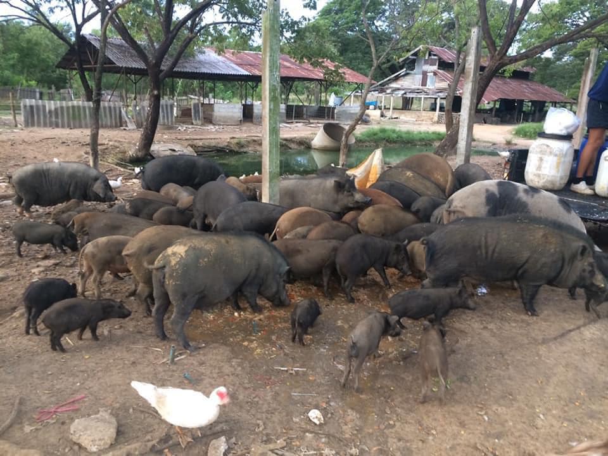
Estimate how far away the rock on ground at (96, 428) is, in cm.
319.3
